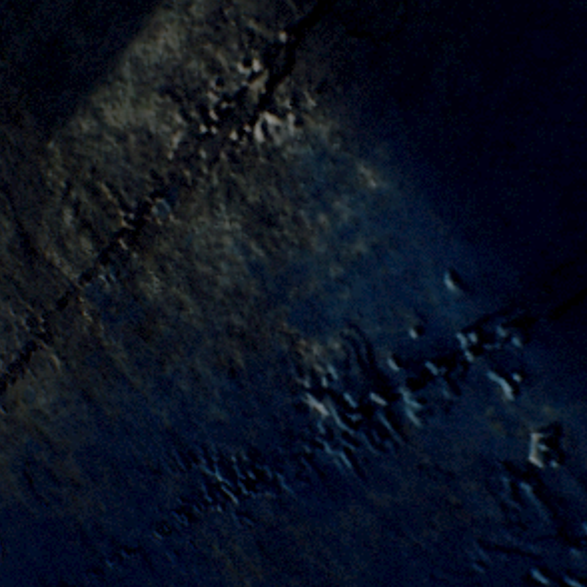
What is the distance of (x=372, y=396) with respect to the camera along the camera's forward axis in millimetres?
703

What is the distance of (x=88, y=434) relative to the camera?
3.20ft

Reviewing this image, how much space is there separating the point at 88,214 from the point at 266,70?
0.32m

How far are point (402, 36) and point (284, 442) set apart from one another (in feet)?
1.58

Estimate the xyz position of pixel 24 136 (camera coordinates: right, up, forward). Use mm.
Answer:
(-343, 203, 831)

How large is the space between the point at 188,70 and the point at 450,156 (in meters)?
0.30

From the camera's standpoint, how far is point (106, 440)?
96 cm

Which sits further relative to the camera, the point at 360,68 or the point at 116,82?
the point at 116,82

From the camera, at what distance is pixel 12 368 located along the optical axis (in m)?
1.01

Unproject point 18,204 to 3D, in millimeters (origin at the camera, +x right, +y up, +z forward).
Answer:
(-370, 122, 880)

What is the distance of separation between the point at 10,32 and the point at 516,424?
74 cm

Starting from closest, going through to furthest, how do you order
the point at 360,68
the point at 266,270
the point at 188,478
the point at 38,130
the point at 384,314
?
the point at 360,68 → the point at 384,314 → the point at 266,270 → the point at 38,130 → the point at 188,478

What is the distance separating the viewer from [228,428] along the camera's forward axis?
828 millimetres

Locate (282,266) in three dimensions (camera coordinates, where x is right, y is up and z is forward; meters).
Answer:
(-0.01, 0.03, 0.70)

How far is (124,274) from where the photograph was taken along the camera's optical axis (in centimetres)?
83

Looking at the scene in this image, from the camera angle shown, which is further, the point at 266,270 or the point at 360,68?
the point at 266,270

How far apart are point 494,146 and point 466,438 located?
301 mm

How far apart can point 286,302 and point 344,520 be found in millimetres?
283

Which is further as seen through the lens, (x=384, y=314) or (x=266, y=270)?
(x=266, y=270)

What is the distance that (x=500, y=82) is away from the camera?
53 cm

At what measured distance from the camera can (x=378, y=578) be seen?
79 cm

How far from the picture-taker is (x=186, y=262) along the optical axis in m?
0.77

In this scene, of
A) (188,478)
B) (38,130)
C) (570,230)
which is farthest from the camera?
(188,478)
